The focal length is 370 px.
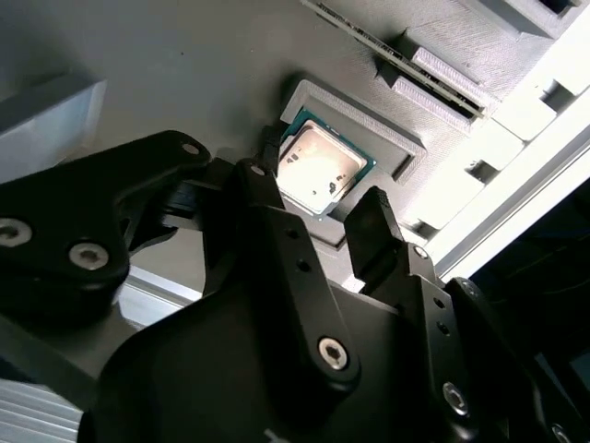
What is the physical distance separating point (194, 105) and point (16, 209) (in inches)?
3.84

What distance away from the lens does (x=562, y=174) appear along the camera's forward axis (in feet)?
0.549

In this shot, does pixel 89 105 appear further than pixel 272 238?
Yes

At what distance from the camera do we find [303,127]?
0.461 ft

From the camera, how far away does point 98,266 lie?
0.064 meters

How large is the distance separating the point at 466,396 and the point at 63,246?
0.266 ft

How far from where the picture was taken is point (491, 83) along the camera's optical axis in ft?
0.466

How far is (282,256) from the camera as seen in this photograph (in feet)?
0.265

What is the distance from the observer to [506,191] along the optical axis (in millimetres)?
176

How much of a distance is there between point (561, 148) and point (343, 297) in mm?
140

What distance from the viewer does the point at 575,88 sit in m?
0.147

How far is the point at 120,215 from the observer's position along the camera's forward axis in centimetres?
8.0

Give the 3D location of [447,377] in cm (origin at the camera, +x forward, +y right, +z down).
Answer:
(7.4, 3.1, 3.2)

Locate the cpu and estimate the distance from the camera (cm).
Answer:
(323, 166), 14.9 cm

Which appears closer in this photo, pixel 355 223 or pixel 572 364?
pixel 355 223

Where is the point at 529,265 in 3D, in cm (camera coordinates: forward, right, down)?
(125.1, 81.6, 15.9)

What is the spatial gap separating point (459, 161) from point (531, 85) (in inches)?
1.57

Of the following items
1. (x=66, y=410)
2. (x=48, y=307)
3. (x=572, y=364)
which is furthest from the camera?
(x=572, y=364)
